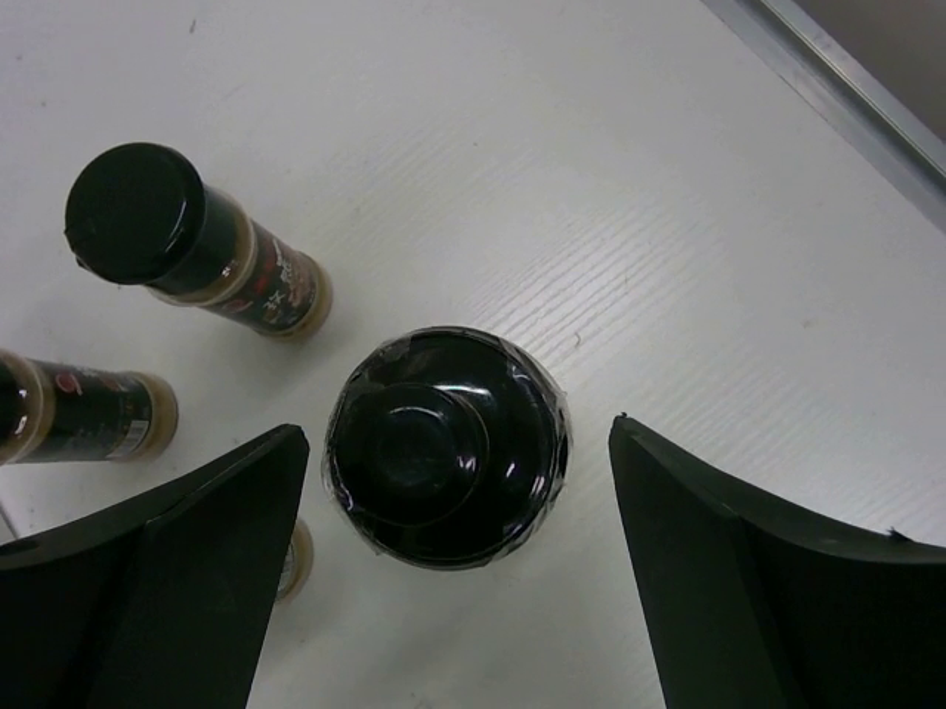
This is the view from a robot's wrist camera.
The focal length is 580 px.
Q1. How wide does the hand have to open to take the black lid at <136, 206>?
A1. 39 mm

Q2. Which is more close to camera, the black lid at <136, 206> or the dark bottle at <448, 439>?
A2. the dark bottle

